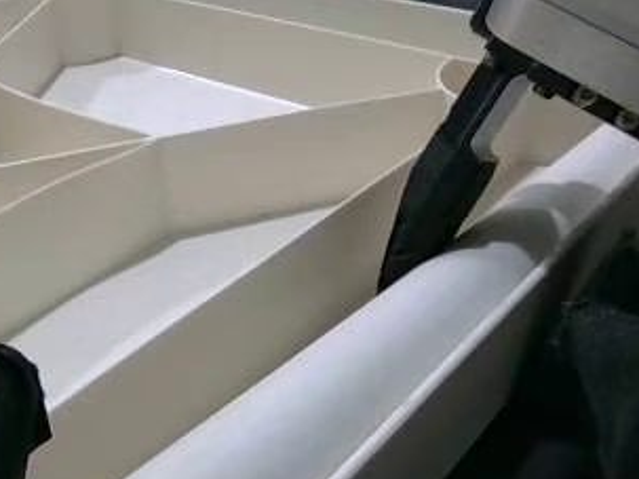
Q1. Find which of point 555,186 and point 112,117 lies farther from the camera.
A1. point 112,117

Q2. i need the depth for point 395,264
In inches, please.
A2. 8.1

Q3. Let me know whether point 614,193 is farther from the camera than 6 inches.
A3. Yes.

Q4. Please tell me the depth of point 287,214 as seen from the camera. In inches, please.
A4. 11.2

Q5. How far off is point 462,209 from whoever took this picture in inches?
A5. 8.1

Q6. Compute the depth of point 342,155 in camera coordinates. In inches, please.
A6. 11.0

